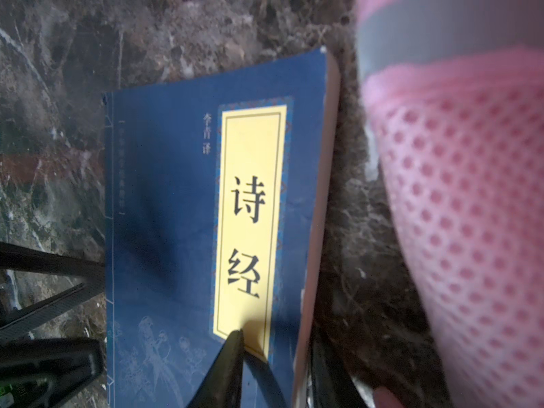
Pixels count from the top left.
Give me the range from the camera to the spot at pixel (248, 113). I need it in centimeters. No need to be exact. Number only.
9
How much extra distance from the camera does the spot at pixel (69, 202) have compared with the spot at pixel (354, 155) in centimeters? No need to be exact. Number only.
9
Work out which of the spot at pixel (183, 67) and the spot at pixel (420, 337) is closer to the camera.
spot at pixel (420, 337)
depth of the spot at pixel (87, 54)
I need it in centimeters. No need to be exact. Number only.
15
